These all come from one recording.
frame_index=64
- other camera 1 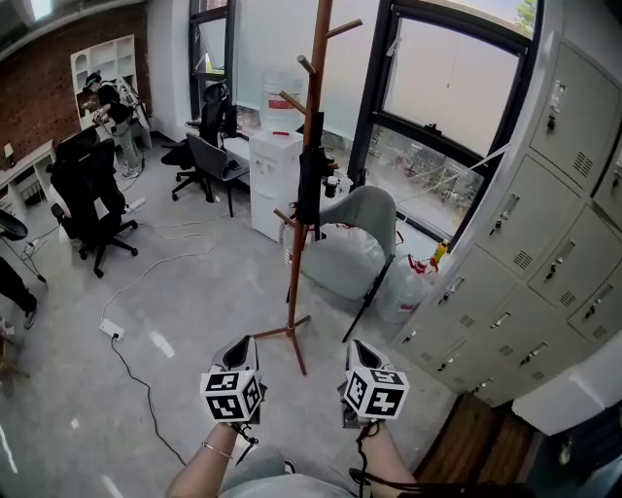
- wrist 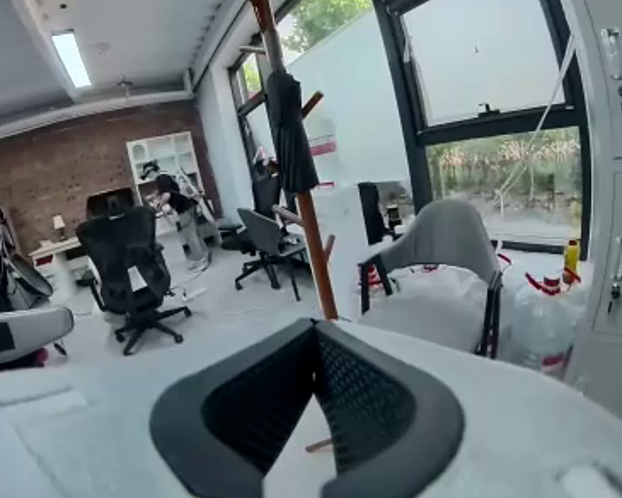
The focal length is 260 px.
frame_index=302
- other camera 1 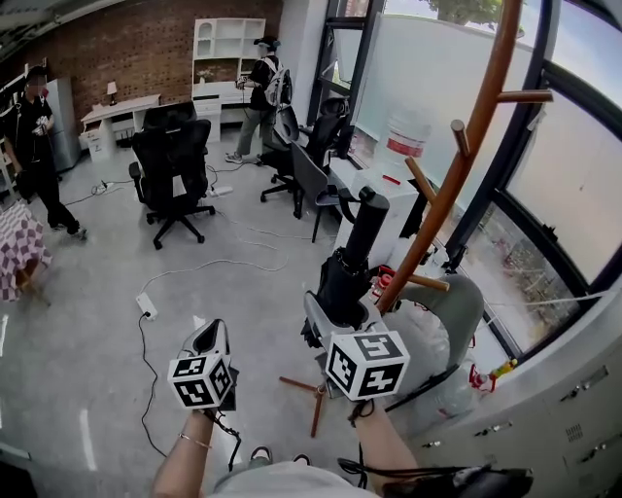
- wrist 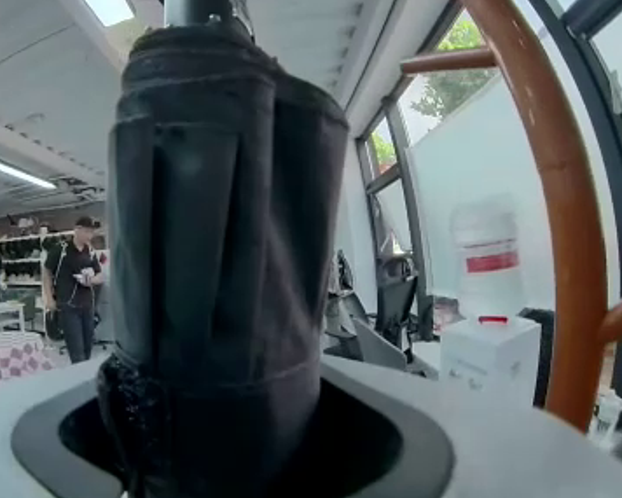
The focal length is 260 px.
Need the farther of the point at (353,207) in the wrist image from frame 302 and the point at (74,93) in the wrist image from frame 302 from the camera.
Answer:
the point at (353,207) in the wrist image from frame 302
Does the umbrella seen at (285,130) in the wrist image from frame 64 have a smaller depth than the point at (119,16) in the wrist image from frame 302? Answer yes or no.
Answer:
yes
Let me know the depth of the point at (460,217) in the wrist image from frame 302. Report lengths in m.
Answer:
1.02 m
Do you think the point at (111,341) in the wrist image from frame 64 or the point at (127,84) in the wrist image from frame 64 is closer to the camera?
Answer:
the point at (111,341) in the wrist image from frame 64
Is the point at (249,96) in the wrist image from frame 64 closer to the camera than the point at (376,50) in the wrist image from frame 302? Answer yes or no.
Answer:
no
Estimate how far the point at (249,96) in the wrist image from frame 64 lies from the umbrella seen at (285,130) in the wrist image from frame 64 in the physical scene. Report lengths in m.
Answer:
3.16 m
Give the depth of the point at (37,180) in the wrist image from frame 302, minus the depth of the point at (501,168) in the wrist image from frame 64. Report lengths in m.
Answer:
1.25 m
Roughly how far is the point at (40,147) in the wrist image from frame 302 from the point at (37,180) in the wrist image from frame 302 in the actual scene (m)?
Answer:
0.63 m
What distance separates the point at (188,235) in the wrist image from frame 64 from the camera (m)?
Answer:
3.19 m
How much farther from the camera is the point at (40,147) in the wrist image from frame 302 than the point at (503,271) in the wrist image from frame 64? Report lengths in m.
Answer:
1.15 m
